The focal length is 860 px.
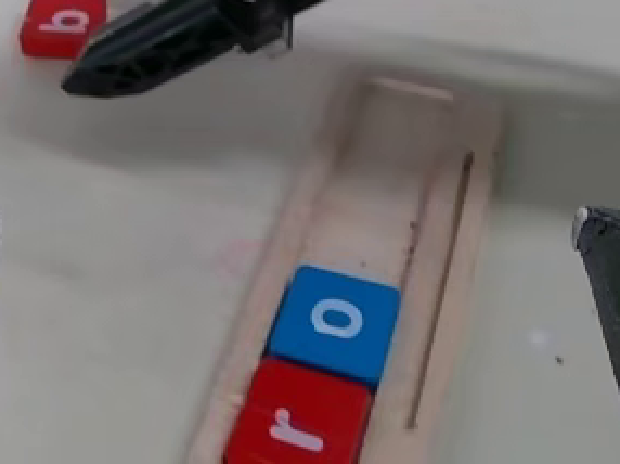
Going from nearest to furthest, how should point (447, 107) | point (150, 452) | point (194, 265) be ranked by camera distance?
point (150, 452) < point (194, 265) < point (447, 107)

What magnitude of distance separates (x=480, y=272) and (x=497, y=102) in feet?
0.245

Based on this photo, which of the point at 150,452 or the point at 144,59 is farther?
the point at 144,59

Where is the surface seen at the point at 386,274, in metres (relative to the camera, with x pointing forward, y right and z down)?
(0.259, 0.022, 0.012)

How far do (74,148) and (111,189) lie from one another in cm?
2.3

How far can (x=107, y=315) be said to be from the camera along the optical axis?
24.1 cm

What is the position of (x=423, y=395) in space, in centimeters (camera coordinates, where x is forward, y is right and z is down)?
(23.3, 2.9, 4.3)

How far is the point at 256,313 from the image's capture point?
0.245m

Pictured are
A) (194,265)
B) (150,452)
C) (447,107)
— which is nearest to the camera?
(150,452)

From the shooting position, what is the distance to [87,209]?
264 mm

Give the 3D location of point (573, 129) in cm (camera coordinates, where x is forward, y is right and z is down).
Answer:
(30.2, 9.0, -3.6)

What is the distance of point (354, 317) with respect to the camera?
24.2 centimetres

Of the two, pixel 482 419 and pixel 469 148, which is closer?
pixel 482 419

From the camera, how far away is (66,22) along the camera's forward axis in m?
0.307

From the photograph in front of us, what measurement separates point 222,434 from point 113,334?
0.140ft

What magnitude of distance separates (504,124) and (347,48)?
0.209ft

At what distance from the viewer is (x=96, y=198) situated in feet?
0.874

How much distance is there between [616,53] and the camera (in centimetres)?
32.8

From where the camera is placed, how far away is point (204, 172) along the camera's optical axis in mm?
277

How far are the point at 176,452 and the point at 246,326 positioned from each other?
0.041 metres

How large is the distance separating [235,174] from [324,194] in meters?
0.030

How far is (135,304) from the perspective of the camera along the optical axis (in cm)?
24.4
